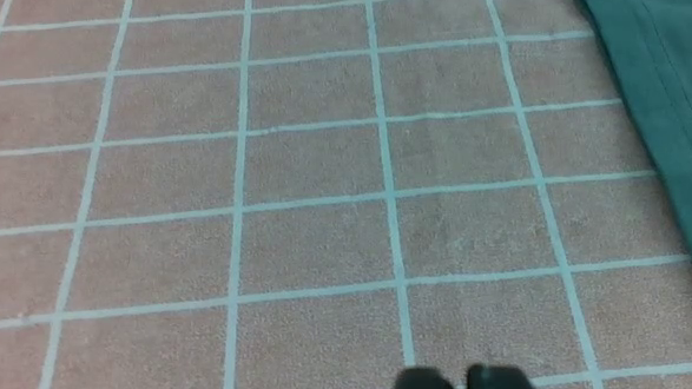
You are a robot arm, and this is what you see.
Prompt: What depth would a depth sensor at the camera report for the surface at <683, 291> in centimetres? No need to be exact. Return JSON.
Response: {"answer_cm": 29}

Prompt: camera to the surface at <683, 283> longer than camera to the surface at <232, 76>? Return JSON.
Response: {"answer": false}

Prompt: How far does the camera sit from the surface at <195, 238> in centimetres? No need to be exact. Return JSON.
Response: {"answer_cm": 33}

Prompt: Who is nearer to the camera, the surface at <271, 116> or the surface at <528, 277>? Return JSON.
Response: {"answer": "surface at <528, 277>"}

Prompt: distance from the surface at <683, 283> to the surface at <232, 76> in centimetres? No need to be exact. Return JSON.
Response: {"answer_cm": 18}

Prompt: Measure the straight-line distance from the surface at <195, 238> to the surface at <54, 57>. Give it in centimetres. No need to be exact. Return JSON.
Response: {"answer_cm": 12}

